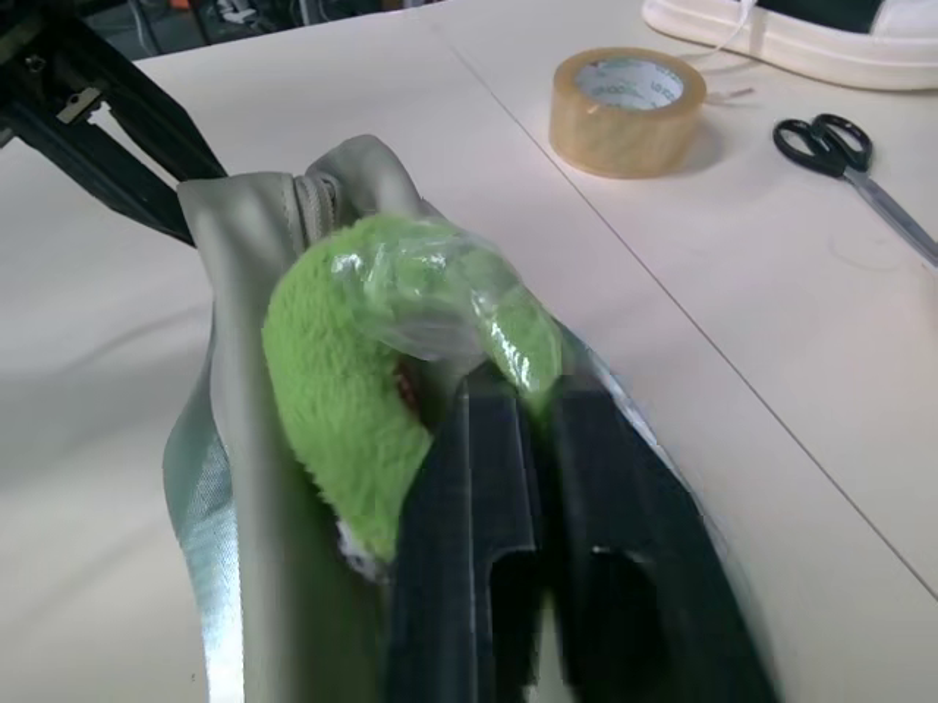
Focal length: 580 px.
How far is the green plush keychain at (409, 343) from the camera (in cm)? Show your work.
Physical size ≈ 4.7 cm
Opposite edges: (297, 459), (496, 254)
Size in pixels = √((496 − 297)² + (459 − 254)²) = 286 px
Depth = focal length × physical size / size in pixels = 580 × 4.7 / 286 = 9.5 cm
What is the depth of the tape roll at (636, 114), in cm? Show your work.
Physical size ≈ 9.7 cm
Opposite edges: (553, 106), (697, 120)
Size in pixels = √((697 − 553)² + (120 − 106)²) = 145 px
Depth = focal length × physical size / size in pixels = 580 × 9.7 / 145 = 38.8 cm
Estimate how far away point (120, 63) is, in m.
0.18
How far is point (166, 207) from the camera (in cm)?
16.5
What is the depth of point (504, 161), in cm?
42.9
